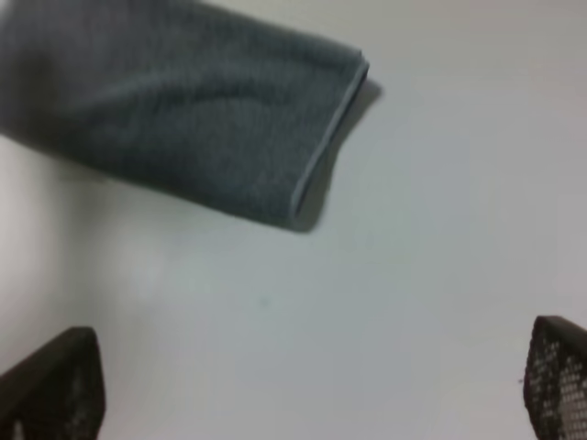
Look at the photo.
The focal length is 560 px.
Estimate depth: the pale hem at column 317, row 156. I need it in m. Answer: 0.458 meters, roughly.
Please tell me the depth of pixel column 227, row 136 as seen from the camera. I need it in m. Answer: Close to 0.470 meters.
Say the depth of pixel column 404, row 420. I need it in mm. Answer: Somewhere near 401 millimeters.
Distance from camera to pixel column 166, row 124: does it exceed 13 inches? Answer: yes
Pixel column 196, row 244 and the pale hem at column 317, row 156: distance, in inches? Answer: I'd say 4.8 inches.
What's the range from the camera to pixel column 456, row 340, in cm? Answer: It's about 42.0 centimeters away.
